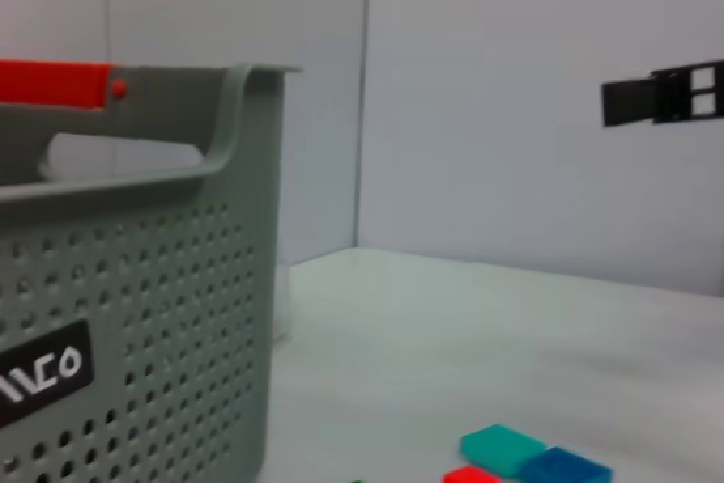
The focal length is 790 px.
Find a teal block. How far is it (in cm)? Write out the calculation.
Pixel: (498, 449)
Edge pixels: (466, 435), (526, 461)
Span in the image = √((526 - 466)² + (461 - 435)²) = 65 px
True span ≈ 3.4 cm
Depth = focal length × true span / span in the image = 790 × 3.4 / 65 = 41.3 cm
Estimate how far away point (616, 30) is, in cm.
77.5
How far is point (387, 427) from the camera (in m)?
0.453
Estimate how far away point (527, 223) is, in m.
0.856
